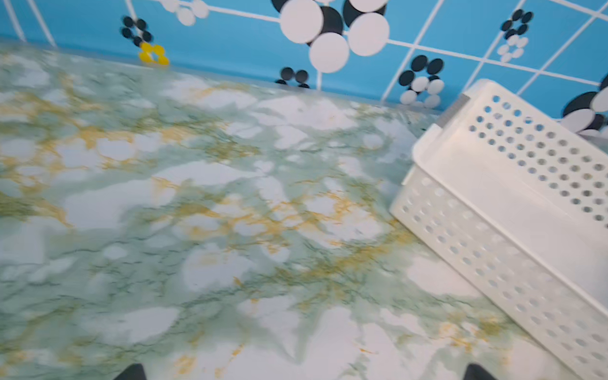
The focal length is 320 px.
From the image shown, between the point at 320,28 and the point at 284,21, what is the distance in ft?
0.158

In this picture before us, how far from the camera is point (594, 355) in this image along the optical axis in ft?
0.942

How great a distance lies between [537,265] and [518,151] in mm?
216

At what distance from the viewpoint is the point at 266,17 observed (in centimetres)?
40.9

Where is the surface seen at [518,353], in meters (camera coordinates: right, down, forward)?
(0.207, 0.148, 0.316)

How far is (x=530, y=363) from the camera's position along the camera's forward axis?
313 mm

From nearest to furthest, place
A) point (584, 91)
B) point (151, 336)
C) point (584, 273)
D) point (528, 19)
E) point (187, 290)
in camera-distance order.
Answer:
point (151, 336) < point (187, 290) < point (584, 273) < point (528, 19) < point (584, 91)

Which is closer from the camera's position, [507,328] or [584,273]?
[507,328]

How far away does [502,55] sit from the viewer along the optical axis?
1.579 feet

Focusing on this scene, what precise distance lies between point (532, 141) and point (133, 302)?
1.603 ft

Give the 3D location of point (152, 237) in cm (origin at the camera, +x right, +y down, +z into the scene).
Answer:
(-13.7, 4.0, 28.8)

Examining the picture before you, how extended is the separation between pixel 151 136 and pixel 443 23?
15.30 inches

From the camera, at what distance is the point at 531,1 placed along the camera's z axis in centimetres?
42.8

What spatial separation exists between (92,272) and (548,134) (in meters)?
0.524

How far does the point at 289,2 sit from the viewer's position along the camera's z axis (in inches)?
15.74

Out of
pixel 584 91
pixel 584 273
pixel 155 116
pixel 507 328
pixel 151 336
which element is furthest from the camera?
pixel 584 91

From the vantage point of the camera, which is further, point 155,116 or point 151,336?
point 155,116

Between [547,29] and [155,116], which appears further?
[547,29]

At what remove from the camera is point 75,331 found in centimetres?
23.3

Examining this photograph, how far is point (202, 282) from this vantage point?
0.277 m

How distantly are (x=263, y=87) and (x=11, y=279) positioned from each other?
333mm

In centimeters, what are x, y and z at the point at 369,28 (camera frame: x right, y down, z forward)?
(8.5, -19.7, 43.3)

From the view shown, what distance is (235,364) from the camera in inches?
9.77
